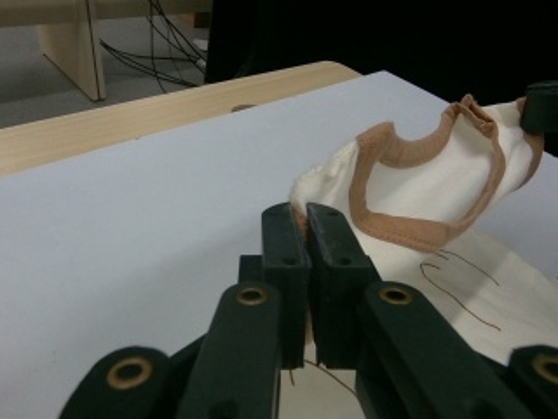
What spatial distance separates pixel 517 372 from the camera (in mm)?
55

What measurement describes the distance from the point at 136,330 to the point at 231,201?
4.84 inches

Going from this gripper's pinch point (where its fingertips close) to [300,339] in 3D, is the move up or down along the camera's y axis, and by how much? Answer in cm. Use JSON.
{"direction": "down", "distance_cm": 2.0}

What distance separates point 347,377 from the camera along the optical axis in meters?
0.205

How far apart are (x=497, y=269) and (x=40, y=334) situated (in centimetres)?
30.9

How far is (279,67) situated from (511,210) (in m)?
1.206

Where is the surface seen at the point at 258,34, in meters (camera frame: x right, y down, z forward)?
(-0.072, -0.625, 1.345)

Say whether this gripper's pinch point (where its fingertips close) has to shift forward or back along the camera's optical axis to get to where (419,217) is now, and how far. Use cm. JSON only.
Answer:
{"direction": "forward", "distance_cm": 9.0}

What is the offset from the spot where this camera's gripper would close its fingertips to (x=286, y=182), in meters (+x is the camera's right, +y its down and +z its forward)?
(0.000, -0.031, 0.211)

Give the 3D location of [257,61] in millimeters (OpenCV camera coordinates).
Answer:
(-82, -553, 1417)

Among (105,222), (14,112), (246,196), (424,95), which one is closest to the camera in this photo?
(105,222)

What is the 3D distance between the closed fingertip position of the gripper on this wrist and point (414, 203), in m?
0.112

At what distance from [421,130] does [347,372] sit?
0.329 metres

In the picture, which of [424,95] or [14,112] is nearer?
[424,95]

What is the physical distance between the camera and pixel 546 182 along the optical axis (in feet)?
1.346

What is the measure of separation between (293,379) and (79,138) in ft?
0.962

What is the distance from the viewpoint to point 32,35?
200.7 centimetres

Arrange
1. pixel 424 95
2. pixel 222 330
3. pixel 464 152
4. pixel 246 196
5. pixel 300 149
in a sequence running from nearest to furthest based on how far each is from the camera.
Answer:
1. pixel 222 330
2. pixel 464 152
3. pixel 246 196
4. pixel 300 149
5. pixel 424 95

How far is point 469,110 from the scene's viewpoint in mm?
226

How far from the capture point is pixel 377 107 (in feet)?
1.556

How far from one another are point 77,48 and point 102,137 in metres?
1.472

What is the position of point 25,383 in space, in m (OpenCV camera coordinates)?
(-0.120, 0.082, 0.173)

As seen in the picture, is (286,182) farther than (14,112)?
No

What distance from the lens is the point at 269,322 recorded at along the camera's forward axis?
0.063 meters

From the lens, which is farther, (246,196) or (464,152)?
(246,196)

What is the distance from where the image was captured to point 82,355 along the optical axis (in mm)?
188

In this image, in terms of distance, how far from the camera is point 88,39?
145.5 cm
